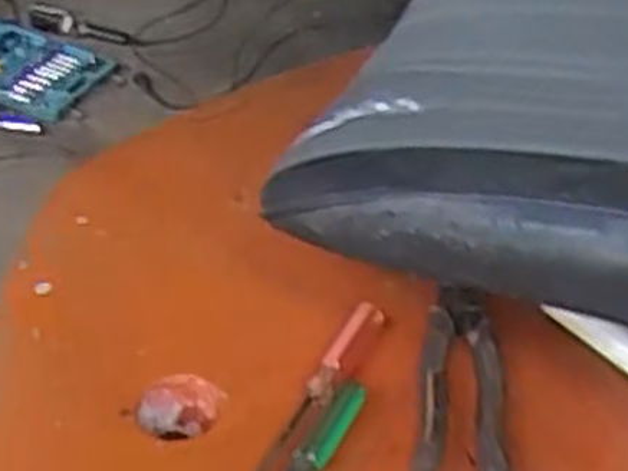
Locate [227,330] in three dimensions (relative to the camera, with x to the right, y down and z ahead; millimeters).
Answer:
(-56, 62, 711)

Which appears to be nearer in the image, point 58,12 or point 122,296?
point 122,296

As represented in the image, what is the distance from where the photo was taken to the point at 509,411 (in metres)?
0.668

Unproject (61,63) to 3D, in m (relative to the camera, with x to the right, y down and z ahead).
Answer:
(-0.535, -0.362, 2.364)

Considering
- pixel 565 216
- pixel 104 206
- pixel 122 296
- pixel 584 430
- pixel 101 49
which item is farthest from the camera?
pixel 101 49

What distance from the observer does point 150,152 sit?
2.885 feet

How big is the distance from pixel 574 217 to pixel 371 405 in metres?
0.201

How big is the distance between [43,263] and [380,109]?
0.914 feet

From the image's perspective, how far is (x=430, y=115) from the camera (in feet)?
2.281

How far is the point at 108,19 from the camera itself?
260.6 centimetres

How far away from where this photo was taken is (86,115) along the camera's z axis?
2.339 m

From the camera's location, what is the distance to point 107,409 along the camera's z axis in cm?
68.0

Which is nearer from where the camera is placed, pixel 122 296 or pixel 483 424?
pixel 483 424

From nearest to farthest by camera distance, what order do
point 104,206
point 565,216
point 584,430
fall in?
point 565,216 → point 584,430 → point 104,206

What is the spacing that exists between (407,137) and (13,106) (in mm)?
1790

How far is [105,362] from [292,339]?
12.0cm

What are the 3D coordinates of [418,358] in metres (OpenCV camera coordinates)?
(0.067, 0.079, 0.705)

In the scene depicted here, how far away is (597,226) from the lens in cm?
53.8

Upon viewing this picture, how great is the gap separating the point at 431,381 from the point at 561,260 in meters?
0.142

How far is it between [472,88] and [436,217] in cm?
18.8

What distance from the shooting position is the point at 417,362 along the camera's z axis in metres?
0.706

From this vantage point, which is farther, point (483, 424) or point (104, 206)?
point (104, 206)

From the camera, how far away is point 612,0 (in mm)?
800
